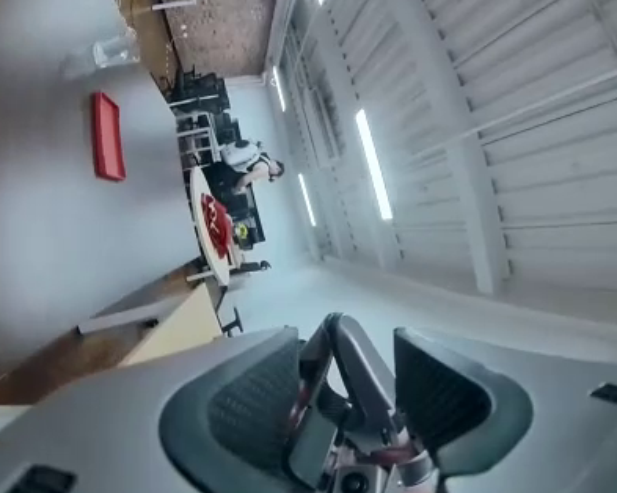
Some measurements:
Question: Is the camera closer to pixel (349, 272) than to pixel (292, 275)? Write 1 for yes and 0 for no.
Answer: 1

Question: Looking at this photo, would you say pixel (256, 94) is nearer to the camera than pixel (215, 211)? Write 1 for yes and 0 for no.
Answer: 0

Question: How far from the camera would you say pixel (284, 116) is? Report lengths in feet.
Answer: That's 16.8 ft.

